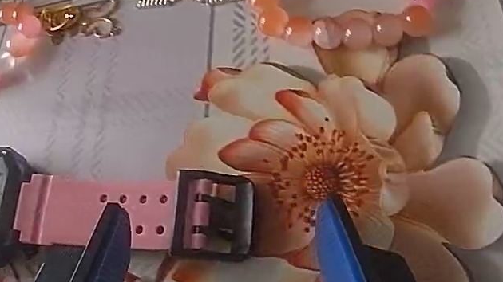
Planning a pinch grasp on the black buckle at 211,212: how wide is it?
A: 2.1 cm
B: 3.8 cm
A
